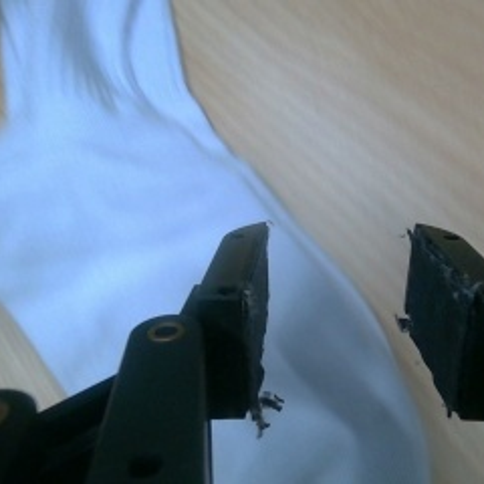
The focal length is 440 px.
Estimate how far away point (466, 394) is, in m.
0.076
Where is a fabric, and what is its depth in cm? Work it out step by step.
Pixel: (93, 210)
Opposite edges: (40, 355), (276, 199)
Size in the image = √((276 - 40)² + (355 - 199)²) = 283 px
Real size ≈ 9.4 cm
Depth = focal length × real size / size in the image = 440 × 9.4 / 283 = 14.6 cm
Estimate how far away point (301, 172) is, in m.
0.164
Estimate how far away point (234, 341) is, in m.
0.075
